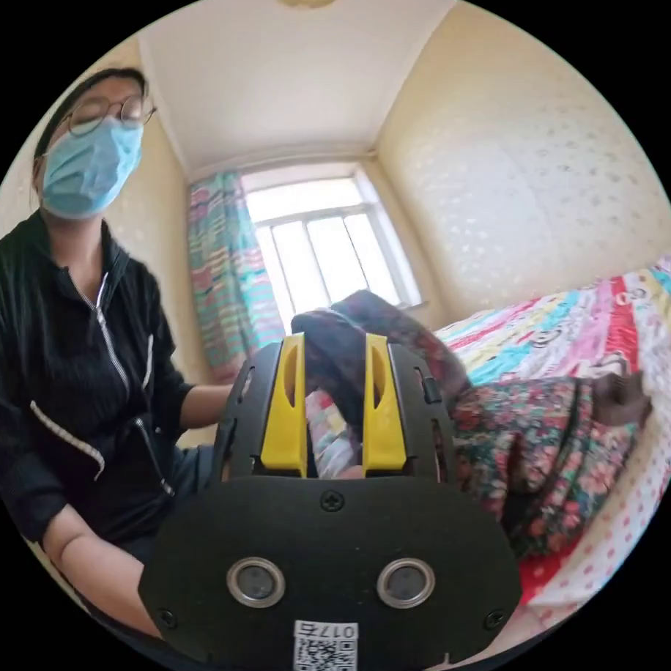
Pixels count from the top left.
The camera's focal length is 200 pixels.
viewer distance to point (x=332, y=279) (feet): 7.3
point (x=285, y=253) distance to camera (feet): 7.0
point (x=491, y=255) or point (x=275, y=213) in front: point (x=491, y=255)
point (x=227, y=248) depth (feet): 5.4
